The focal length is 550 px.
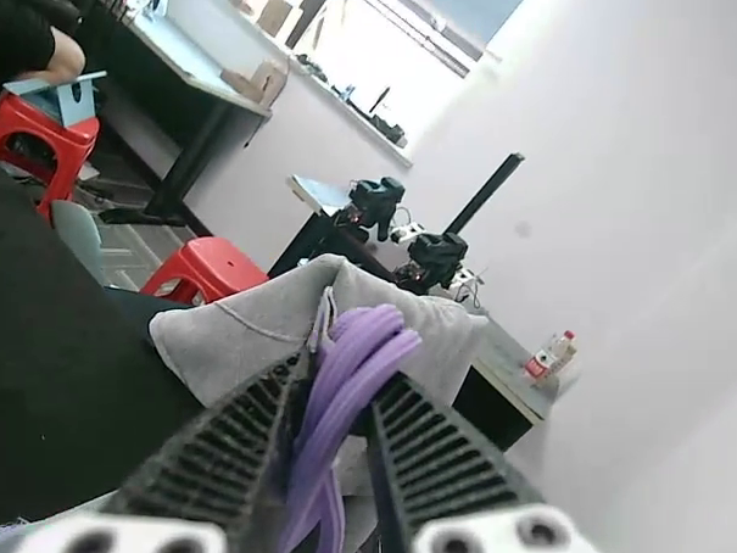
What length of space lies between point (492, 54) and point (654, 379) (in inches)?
52.77

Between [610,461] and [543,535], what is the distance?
1635 mm

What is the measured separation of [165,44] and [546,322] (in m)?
1.876

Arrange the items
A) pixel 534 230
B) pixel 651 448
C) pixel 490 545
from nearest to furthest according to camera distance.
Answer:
pixel 490 545 < pixel 651 448 < pixel 534 230

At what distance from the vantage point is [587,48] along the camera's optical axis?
2036 mm

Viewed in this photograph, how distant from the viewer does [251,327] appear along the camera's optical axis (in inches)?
25.83

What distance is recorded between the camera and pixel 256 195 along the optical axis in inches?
102.68

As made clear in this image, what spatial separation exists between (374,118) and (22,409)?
6.909 feet

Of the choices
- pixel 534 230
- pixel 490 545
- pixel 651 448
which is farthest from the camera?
pixel 534 230

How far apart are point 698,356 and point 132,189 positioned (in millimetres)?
2363

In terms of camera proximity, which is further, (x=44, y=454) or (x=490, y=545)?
(x=44, y=454)

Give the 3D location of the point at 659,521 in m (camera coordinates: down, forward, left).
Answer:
(0.521, 1.185, -0.618)

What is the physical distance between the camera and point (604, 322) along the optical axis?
2.008m

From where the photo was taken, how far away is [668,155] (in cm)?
193.3

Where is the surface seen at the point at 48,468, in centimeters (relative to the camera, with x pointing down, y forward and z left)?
(16.2, 47.1, 27.0)

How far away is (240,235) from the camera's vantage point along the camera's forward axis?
8.638ft

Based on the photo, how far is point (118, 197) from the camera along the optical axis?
2.449m

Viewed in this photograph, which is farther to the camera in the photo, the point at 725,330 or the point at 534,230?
the point at 534,230

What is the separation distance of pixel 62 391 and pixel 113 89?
102.95 inches

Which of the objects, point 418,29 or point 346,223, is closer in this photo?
point 346,223

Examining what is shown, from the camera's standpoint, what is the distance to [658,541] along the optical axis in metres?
1.146

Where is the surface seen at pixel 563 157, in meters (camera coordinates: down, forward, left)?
(-0.446, 2.067, -0.731)

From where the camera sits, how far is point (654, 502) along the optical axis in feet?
4.068
